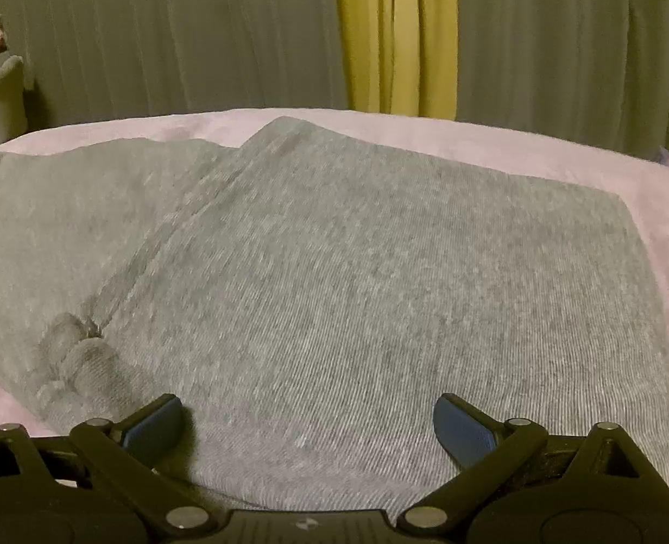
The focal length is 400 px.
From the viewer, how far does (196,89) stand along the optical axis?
1246 millimetres

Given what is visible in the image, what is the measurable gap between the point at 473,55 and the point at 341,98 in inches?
17.95

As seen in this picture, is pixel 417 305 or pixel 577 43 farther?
pixel 577 43

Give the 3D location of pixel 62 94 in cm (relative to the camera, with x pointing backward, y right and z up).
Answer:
(-127.2, -111.7, 78.4)

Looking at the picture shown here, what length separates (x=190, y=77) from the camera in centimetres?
121.6

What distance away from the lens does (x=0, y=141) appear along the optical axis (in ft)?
3.394

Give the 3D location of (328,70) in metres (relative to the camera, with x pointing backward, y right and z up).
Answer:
(-1.155, -0.009, 0.639)

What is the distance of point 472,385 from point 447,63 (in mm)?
1228

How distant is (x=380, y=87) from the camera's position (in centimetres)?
117.7

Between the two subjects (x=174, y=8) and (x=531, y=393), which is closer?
(x=531, y=393)

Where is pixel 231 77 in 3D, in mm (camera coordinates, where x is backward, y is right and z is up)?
(-1208, -334, 664)

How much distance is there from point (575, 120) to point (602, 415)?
134.6 centimetres

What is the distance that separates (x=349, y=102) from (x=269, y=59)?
29.7 centimetres

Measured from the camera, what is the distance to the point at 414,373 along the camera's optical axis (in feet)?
0.554

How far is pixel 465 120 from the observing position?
1218mm

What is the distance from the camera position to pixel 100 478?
0.204 ft

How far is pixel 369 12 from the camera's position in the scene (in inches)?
40.58

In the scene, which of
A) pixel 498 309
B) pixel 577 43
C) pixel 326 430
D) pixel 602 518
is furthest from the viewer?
pixel 577 43

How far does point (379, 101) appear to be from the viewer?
120.6 cm

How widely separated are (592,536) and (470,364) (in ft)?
0.429

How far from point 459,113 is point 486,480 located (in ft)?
4.367

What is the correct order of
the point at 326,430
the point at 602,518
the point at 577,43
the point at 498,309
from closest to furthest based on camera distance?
the point at 602,518, the point at 326,430, the point at 498,309, the point at 577,43
